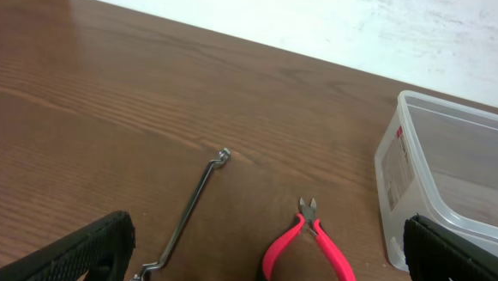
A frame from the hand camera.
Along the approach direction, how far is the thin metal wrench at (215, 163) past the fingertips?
7.7 in
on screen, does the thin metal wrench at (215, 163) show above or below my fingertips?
above
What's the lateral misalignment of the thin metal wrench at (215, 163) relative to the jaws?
2.4 in to the left
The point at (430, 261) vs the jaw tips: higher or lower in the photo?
lower
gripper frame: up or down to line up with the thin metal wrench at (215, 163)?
down
